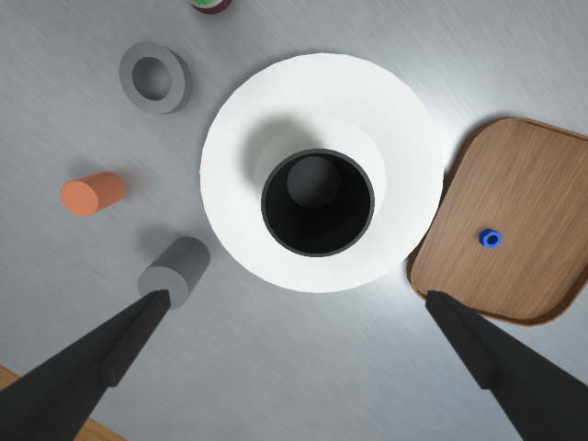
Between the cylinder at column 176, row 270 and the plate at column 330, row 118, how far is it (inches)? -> 7.3 inches
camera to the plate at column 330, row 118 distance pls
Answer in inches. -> 10.0 inches
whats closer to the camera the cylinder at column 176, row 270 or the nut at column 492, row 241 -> the cylinder
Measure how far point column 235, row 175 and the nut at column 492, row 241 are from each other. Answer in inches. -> 10.1 inches
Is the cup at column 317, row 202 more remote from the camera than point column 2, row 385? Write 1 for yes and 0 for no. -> 0
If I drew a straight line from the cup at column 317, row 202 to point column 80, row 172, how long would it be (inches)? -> 9.1 inches
